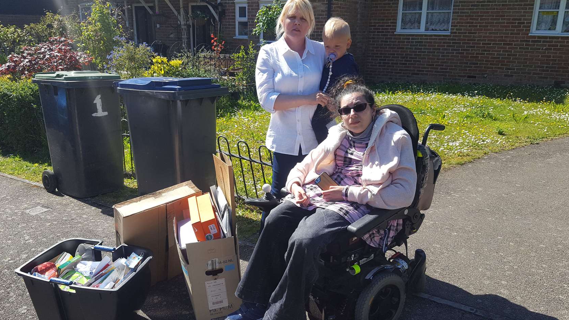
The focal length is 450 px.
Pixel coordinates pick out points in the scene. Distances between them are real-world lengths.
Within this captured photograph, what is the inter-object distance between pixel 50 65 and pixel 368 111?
7.04 m

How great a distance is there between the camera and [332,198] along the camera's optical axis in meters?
2.78

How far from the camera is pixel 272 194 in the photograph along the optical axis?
3390 mm

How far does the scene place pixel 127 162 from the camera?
249 inches

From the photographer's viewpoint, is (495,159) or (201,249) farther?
(495,159)

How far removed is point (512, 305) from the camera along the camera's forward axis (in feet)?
10.2

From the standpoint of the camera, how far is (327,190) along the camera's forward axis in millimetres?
2832

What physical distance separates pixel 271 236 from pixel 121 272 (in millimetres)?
966

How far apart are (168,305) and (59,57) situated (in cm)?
650

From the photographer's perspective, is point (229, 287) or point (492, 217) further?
point (492, 217)

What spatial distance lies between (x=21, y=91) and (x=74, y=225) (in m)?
3.04

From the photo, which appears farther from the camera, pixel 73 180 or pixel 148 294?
pixel 73 180

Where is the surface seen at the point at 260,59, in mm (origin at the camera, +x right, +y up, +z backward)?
(-174, 730, -3287)

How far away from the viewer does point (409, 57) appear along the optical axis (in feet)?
44.8

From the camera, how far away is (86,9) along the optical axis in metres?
18.7

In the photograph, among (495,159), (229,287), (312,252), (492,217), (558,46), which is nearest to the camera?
(312,252)

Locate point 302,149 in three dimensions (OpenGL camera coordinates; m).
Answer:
(0.13, 0.07, -3.25)

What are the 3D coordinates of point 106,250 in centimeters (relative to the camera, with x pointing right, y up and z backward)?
(-121, -61, -302)

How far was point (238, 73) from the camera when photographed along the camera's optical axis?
412 inches

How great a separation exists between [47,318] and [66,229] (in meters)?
1.84

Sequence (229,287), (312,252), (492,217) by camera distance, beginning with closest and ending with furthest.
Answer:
(312,252) → (229,287) → (492,217)

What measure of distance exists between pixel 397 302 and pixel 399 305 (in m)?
0.03

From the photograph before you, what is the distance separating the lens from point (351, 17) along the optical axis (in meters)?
13.1
